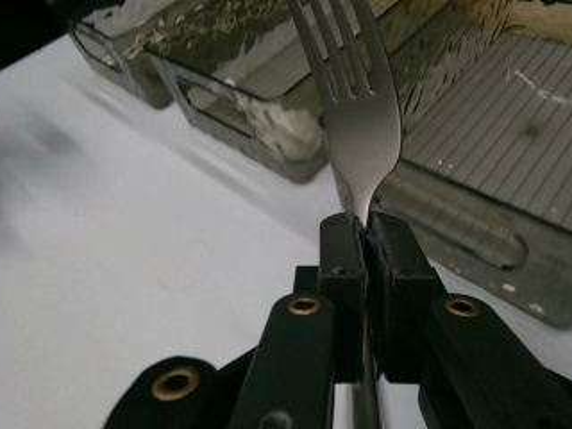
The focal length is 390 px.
I'm wondering how far the point at x=479, y=294 is from the silver fork at x=358, y=126. Use cm. A rough figure will do.
14 cm.
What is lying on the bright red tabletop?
The tabletop is white, not red.
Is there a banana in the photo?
No, there is no banana in view.
Measure how far the point at x=272, y=290 and the point at x=158, y=115 are from each other. Use cm. A rough figure will do.
23 cm.
Estimate depth: the silver fork at x=358, y=126. Use cm. A rough figure will do.
12 cm.
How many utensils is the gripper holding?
Just one.
